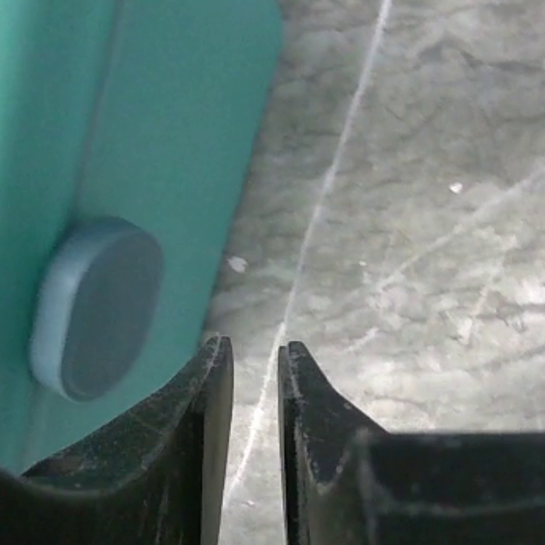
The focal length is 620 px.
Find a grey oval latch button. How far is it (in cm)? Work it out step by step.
Position in the image: (98, 308)
Edges: (65, 396), (124, 219)
Apparent size = √((124 − 65)² + (396 − 219)²) = 187 px
Real size ≈ 4.6 cm
Depth = focal length × real size / apparent size = 620 × 4.6 / 187 = 15.3 cm
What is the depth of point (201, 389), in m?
0.108
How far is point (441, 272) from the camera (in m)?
0.248
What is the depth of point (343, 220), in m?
0.257
